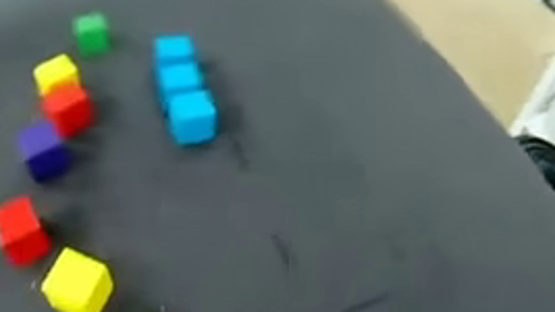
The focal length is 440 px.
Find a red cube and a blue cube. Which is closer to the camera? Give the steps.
Red cube: pixel (19, 231), depth ≈ 24.9 cm
Blue cube: pixel (190, 109), depth ≈ 33.7 cm
Comparison: 24.9 < 33.7
Closer to the camera: red cube
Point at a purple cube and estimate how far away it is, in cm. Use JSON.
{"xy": [42, 148], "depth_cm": 29.3}
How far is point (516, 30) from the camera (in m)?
2.30
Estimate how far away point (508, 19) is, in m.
2.38
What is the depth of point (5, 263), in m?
0.27
